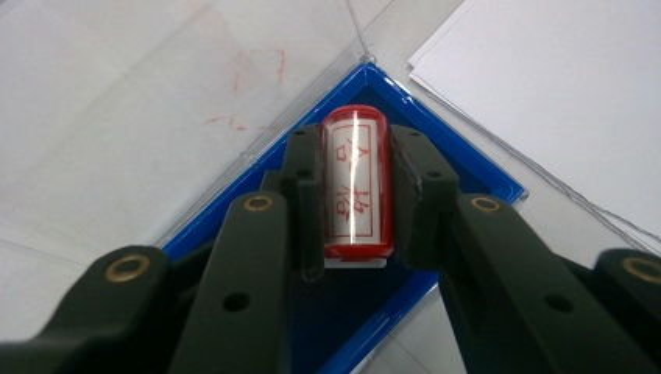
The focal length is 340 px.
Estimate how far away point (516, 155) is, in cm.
14.2
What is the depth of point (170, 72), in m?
0.174
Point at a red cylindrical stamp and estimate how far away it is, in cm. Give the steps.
Position in the image: (354, 127)
Endpoints: (354, 105), (359, 260)
Size in the image = √((359 − 354)² + (260 − 105)²) = 155 px
Physical size ≈ 5.0 cm
Depth = focal length × physical size ÷ size in the image = 340 × 5.0 ÷ 155 = 11.0 cm
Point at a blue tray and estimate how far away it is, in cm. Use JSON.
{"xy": [349, 307], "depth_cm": 12.4}
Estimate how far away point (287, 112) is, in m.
0.161
